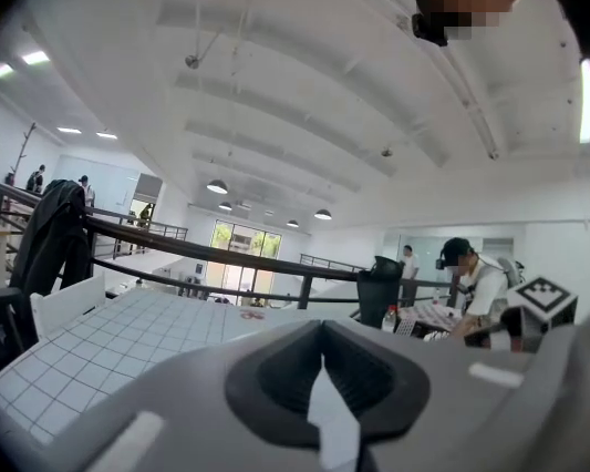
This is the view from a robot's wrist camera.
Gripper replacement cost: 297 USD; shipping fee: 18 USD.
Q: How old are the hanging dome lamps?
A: I can't tell the age of the lamps from a photo.
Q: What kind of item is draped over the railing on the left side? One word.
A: Jacket
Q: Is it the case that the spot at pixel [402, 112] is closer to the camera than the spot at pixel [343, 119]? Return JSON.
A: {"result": true}
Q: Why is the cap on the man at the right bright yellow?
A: It isn't yellow, it's black.
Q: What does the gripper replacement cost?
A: The gripper replacement costs 297 USD.
